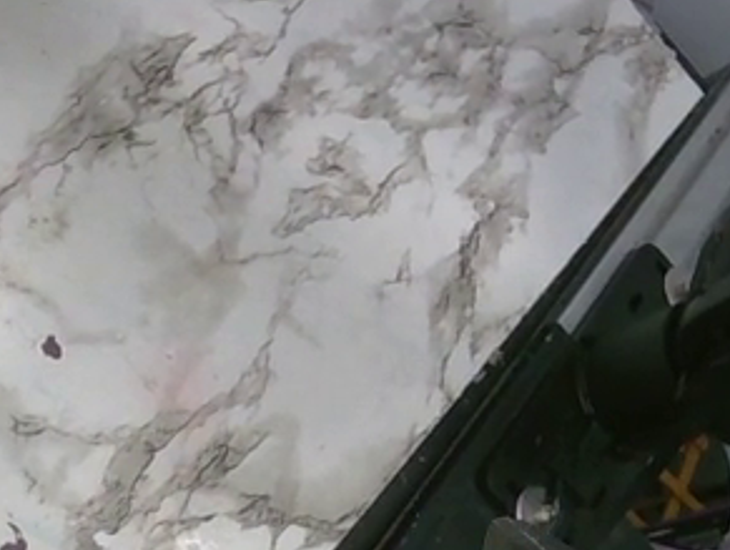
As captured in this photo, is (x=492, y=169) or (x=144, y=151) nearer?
(x=144, y=151)

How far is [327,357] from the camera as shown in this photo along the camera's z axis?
1.442 ft

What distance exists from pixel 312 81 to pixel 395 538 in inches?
8.76

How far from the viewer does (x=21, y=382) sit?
357 millimetres

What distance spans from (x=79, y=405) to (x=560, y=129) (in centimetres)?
33.5

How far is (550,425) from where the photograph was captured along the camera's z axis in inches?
19.21

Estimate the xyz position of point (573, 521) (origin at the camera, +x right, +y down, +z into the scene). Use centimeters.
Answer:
(9.9, 11.8, 47.6)

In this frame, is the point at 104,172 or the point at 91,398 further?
the point at 104,172

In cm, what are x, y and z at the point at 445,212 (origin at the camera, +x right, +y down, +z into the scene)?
(3.9, -3.0, 51.2)

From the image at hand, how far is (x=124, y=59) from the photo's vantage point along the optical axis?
439mm

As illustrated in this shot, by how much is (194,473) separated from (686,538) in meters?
0.276

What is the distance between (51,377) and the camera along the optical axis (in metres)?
0.364

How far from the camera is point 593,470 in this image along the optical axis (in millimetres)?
490

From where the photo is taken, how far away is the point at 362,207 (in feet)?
1.584

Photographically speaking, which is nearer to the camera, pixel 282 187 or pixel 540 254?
pixel 282 187

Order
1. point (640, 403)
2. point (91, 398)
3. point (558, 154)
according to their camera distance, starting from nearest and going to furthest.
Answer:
point (91, 398), point (640, 403), point (558, 154)

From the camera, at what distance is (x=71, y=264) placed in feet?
1.270

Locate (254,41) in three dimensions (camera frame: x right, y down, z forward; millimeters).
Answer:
(-54, -110, 485)

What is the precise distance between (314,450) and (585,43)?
1.084ft

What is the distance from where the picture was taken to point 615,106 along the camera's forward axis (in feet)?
2.039

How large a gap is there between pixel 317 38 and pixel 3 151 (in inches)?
7.10

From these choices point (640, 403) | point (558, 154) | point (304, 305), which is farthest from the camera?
point (558, 154)

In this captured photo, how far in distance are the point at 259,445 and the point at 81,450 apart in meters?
0.077
